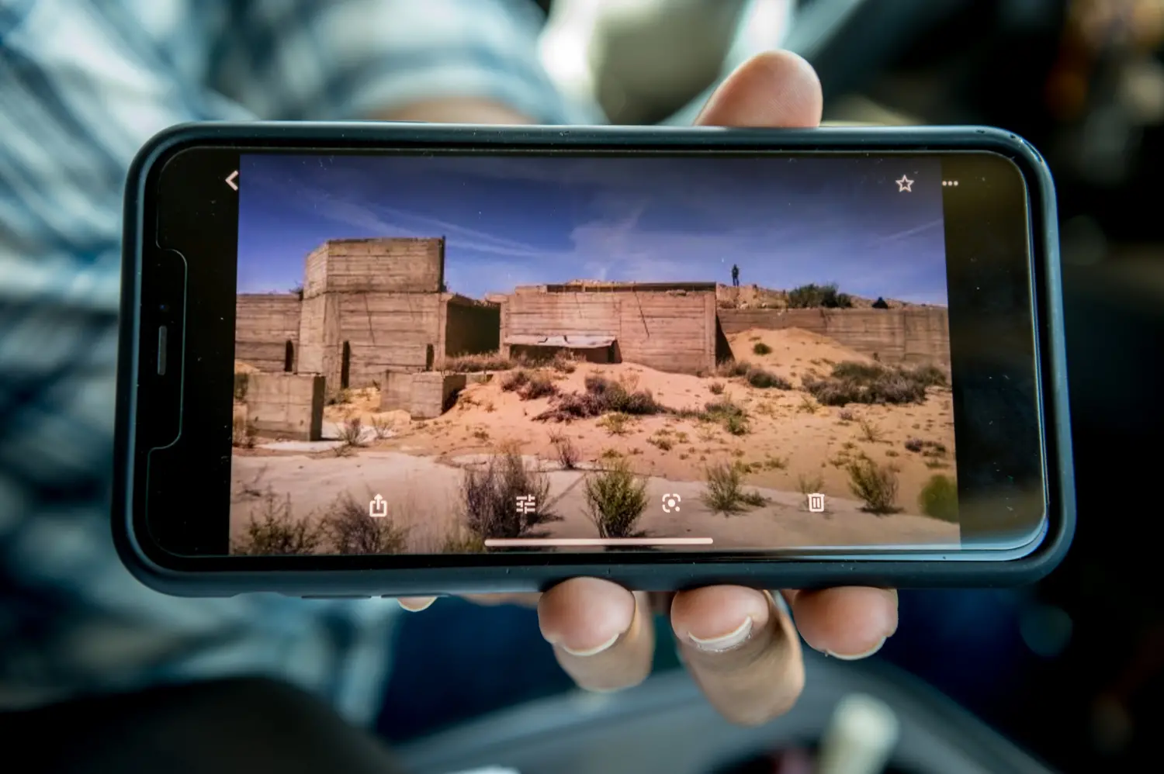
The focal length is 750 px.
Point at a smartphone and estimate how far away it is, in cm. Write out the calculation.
Pixel: (588, 361)
Endpoints: (120, 361), (1063, 361)
Apparent size = 1063 - 120 = 943 px
True size ~ 15.7 cm
Distance from the camera = focal length * true size / apparent size = 750 * 15.7 / 943 = 12.5 cm
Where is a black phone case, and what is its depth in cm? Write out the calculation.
Pixel: (677, 569)
Endpoints: (119, 367), (1061, 367)
Apparent size = 1061 - 119 = 942 px
True size ~ 15.6 cm
Distance from the camera = focal length * true size / apparent size = 750 * 15.6 / 942 = 12.4 cm
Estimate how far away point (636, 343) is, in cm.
12.3
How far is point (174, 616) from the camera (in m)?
0.17
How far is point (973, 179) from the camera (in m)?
0.13
